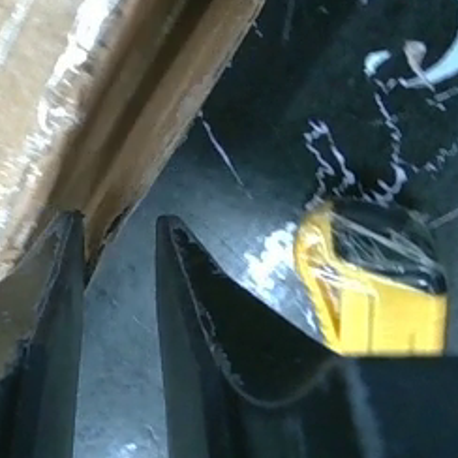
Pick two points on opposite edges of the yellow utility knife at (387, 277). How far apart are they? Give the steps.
Real size ≈ 3.1 cm
Edges: (299, 277), (445, 277)
Size in the image = 445 - 299 = 146 px
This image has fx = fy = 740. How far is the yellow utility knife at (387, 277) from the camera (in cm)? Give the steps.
Depth = focal length · real size / size in the image = 740 · 3.1 / 146 = 15.7 cm
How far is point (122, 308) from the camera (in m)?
0.197
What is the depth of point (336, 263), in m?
0.161
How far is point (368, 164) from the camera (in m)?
0.167
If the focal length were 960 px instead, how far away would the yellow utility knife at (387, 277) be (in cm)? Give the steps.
Depth = focal length · real size / size in the image = 960 · 3.1 / 146 = 20.4 cm
